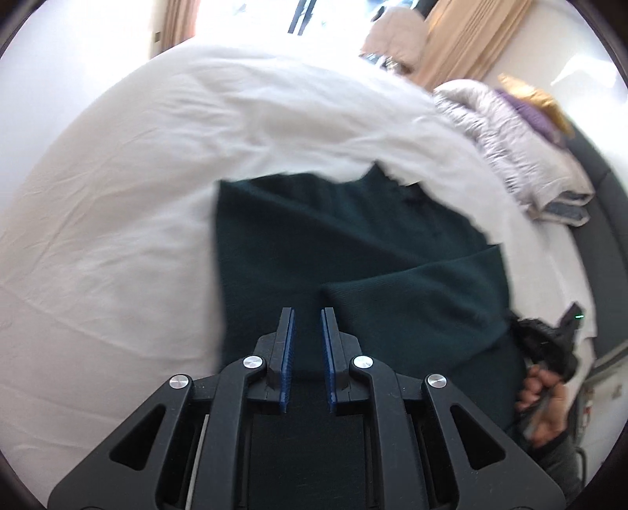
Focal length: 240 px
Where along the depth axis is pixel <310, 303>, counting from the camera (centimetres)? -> 19.6 cm
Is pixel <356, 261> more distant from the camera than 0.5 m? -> No
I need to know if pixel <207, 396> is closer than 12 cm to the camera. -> Yes
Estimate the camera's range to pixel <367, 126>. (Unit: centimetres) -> 46.4 cm
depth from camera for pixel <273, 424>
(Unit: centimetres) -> 14.0 cm
